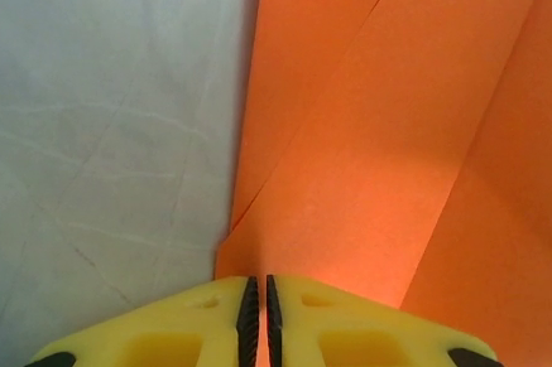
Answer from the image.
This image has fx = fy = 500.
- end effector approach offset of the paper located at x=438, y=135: 32 mm
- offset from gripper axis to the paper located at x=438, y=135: 42 mm to the right, 18 mm up
